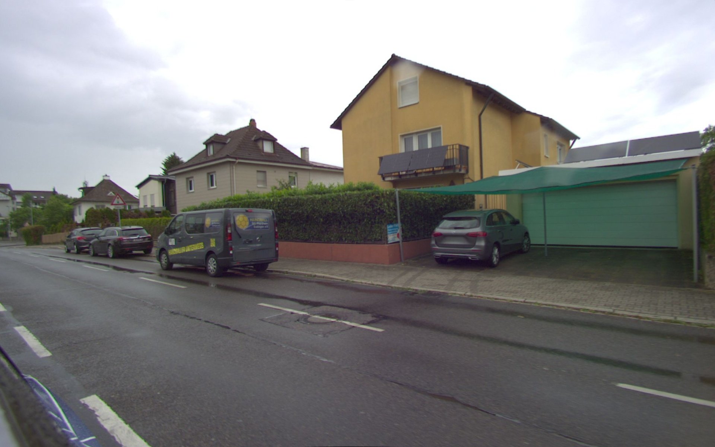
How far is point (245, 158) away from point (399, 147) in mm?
14515

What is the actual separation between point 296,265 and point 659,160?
11.9 meters

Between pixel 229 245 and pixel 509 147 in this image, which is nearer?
pixel 229 245

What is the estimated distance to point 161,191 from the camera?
153 ft

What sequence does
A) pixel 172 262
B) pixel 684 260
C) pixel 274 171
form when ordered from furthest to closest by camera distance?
pixel 274 171 → pixel 172 262 → pixel 684 260

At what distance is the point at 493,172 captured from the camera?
18.3 metres

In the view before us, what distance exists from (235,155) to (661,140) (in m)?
25.5

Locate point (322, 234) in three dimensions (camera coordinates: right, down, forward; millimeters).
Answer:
(-1097, 457, 13729)

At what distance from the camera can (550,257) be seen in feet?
37.2

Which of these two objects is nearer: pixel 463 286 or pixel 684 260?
pixel 463 286

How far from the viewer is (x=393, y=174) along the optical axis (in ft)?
57.3

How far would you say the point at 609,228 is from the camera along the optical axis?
40.7 feet

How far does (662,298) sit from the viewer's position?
655cm

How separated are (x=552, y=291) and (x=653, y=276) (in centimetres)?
275

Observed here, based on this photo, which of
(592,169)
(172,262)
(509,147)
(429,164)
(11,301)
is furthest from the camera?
(509,147)

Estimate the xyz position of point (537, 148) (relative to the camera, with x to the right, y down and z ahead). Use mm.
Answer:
(9810, -3782, 19683)

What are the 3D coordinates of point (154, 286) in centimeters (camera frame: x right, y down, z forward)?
(-509, 161, 957)

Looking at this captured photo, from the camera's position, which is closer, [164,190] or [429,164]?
[429,164]

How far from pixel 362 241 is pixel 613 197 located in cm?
843

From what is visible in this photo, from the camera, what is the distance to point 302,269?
39.5 feet

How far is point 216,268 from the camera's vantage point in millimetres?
10538

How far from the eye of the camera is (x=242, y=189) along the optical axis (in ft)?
95.8

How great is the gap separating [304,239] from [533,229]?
8.67m
